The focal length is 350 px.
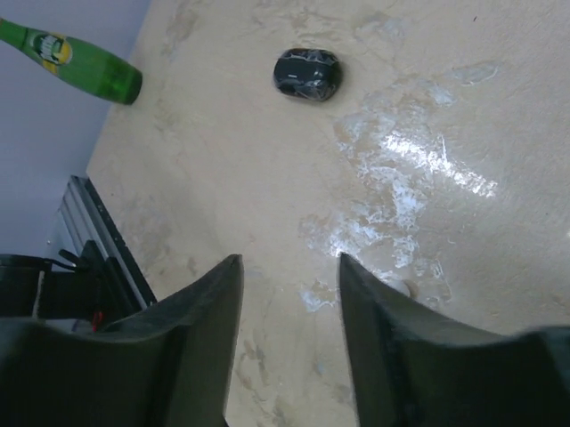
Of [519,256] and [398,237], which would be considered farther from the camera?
[398,237]

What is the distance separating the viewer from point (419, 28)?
0.242 m

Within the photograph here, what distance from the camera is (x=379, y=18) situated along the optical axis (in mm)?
266

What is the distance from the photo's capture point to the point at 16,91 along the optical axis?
55.5 cm

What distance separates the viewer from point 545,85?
0.187 meters

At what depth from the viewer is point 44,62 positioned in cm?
45.9

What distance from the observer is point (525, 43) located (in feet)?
0.647

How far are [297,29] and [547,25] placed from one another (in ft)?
0.668

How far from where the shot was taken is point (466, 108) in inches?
8.39

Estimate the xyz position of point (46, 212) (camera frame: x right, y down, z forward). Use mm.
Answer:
(-478, -13, 675)

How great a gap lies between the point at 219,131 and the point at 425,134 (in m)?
0.229

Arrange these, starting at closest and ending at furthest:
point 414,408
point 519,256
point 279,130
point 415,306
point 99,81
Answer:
point 414,408
point 415,306
point 519,256
point 279,130
point 99,81

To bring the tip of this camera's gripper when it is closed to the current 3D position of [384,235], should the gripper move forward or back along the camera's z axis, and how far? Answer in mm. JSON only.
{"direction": "forward", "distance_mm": 86}

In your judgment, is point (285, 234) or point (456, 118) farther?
point (285, 234)

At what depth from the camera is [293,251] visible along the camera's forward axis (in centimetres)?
28.5

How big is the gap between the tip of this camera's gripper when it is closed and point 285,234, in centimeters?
14.4

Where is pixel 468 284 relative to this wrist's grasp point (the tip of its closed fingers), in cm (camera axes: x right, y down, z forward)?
(10.1, 1.9, 4.8)

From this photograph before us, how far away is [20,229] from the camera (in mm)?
663

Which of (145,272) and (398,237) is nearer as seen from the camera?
(398,237)

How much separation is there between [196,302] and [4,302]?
40.6cm

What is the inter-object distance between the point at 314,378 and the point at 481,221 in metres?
0.156

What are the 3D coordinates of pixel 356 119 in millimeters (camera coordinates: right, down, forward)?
(49, -75, 265)

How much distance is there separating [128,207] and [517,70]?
0.476 meters

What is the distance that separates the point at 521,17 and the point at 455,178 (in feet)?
0.326

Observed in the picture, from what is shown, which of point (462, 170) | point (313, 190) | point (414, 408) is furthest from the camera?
point (313, 190)

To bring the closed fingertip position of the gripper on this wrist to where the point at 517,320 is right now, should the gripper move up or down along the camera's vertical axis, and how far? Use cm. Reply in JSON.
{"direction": "down", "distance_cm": 3.5}

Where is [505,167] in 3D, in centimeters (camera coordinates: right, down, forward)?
(11.9, -2.9, 19.4)
